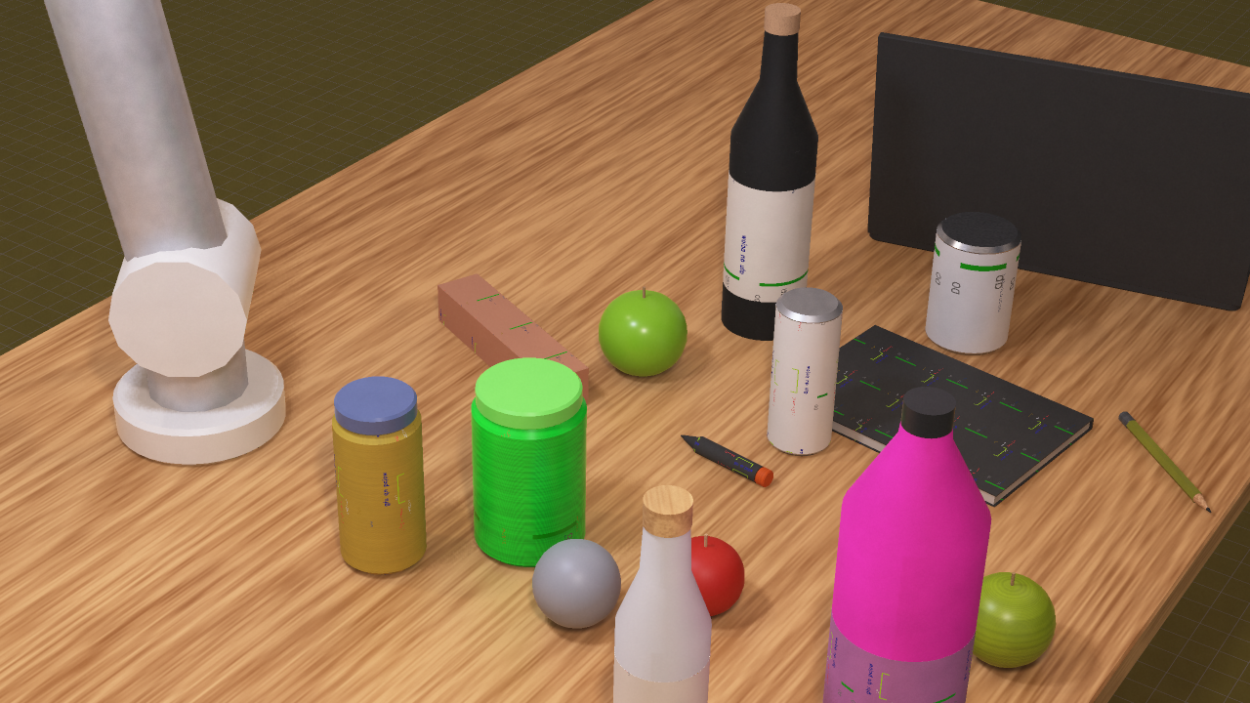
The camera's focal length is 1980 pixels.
how far is it the laptop at (1066, 166) to the ball at (576, 583) Answer: About 69 cm, straight-line.
If you measured straight from the spot at (305, 385) to the box at (499, 327) with a ruler, what would you get? Answer: Roughly 17 cm.
Tell me which of the ball at (576, 583) and the spot at (576, 58) sits nearer to the lens. Answer: The ball at (576, 583) is closer.
How far off is the laptop at (1066, 166) from whoever took this picture? Answer: 182 cm.
What's the camera's distance to the spot at (239, 303)? Answer: Estimated at 153 cm.
How far away from the viewer does the box at (499, 327) sit? Answer: Its depth is about 172 cm.
